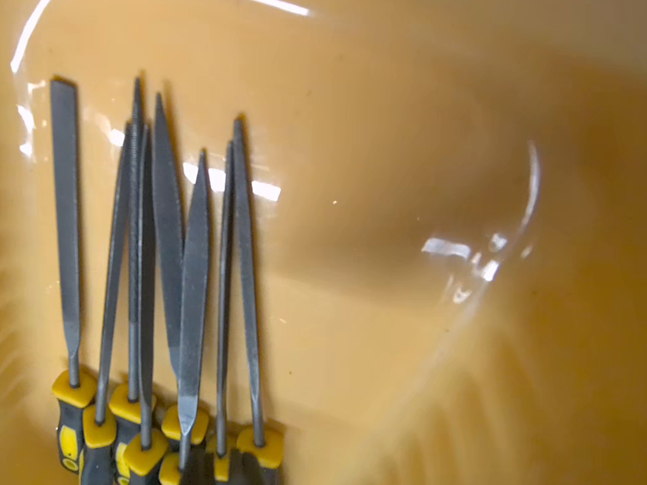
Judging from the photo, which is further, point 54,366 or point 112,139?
point 54,366

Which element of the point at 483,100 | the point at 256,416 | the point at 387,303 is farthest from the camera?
the point at 256,416

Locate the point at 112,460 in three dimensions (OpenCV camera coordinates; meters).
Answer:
(-0.088, 0.085, 0.163)

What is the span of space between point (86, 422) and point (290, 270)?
10.7 centimetres

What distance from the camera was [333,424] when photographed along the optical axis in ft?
0.504

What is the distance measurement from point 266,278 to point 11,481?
0.468 feet

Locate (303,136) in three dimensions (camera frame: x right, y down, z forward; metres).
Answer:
(-0.005, -0.023, 0.100)

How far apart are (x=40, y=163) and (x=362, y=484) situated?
15.0cm

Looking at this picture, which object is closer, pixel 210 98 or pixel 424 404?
pixel 210 98

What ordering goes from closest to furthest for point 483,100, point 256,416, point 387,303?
point 483,100
point 387,303
point 256,416

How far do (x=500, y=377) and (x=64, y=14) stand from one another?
132 millimetres

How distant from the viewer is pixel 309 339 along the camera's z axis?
13.4cm

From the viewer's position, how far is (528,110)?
9.5 centimetres

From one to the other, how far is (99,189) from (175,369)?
0.210 feet

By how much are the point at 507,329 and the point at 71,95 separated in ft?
0.398

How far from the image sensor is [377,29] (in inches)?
3.48

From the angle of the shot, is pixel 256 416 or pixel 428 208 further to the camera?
pixel 256 416

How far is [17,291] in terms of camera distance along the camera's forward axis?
12.9cm

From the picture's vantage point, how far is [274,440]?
0.516 ft

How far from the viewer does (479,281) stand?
0.382 ft

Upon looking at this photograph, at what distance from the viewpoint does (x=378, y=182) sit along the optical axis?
105mm

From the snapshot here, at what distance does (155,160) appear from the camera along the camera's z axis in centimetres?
10.3

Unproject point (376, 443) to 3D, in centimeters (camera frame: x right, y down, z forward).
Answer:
(1.6, 6.4, 15.4)
